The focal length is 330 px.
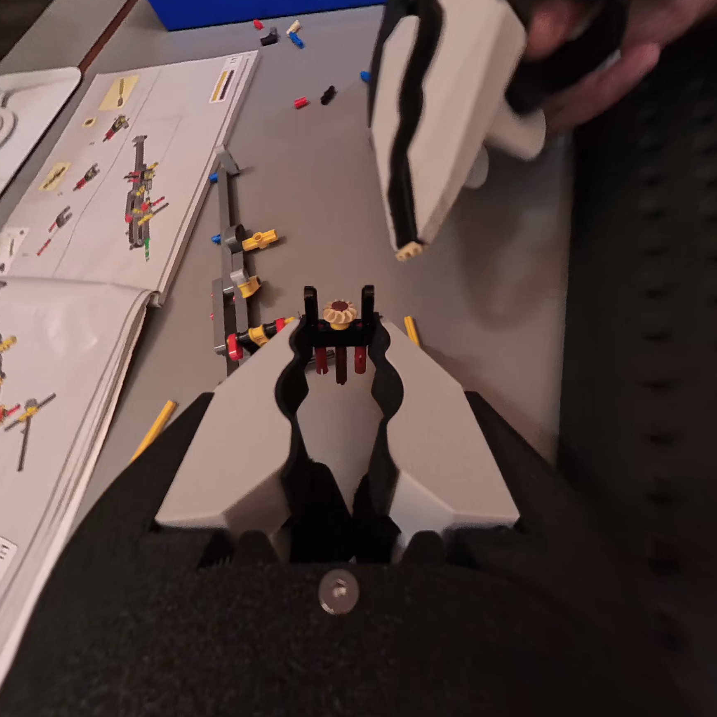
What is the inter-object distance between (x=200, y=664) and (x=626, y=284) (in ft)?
0.645

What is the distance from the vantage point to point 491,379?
0.170m

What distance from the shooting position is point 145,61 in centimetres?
34.9

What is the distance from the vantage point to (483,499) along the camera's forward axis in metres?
0.068

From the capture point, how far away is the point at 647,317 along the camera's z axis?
0.490 ft

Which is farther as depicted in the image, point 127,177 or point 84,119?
point 84,119

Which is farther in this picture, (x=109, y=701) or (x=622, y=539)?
(x=622, y=539)

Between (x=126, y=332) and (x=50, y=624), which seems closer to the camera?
(x=50, y=624)

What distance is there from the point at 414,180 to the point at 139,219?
241mm

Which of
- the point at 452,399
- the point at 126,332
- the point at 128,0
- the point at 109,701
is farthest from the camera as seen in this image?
the point at 128,0

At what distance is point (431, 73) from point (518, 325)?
0.117 m

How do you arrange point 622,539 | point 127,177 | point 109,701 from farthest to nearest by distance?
point 127,177 → point 622,539 → point 109,701

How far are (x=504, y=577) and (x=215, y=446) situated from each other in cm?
6.3

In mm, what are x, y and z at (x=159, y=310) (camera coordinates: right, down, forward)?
(-138, -33, 223)

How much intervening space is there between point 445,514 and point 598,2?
0.557 ft

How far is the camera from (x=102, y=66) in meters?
0.363

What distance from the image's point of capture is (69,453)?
0.624 feet

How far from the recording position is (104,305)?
21.6cm

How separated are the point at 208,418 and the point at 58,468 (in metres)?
0.181

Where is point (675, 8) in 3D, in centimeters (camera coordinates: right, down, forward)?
(13.5, -14.9, 14.9)

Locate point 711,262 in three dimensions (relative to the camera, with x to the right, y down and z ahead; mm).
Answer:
(154, -42, 153)

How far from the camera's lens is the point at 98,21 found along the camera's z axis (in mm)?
406

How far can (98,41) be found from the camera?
386 mm
